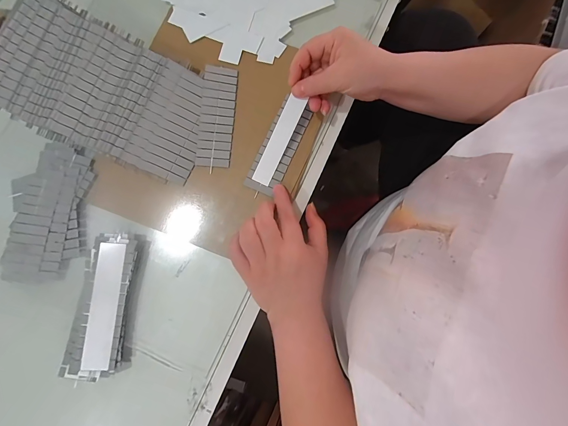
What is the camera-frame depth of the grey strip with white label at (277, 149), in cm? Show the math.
Opposite edges: (301, 99), (258, 191)
True size across the view ≈ 12.2 cm
Apparent size = sqrt((301 - 258)^2 + (191 - 99)^2) = 102 px
Focal length ≈ 310 px
Distance from the camera = focal length * true size / apparent size = 310 * 12.2 / 102 = 37.1 cm
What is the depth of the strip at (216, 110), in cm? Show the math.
Opposite edges: (219, 66), (211, 169)
True size across the view ≈ 12.5 cm
Apparent size = sqrt((219 - 211)^2 + (169 - 66)^2) = 103 px
Distance from the camera = focal length * true size / apparent size = 310 * 12.5 / 103 = 37.6 cm
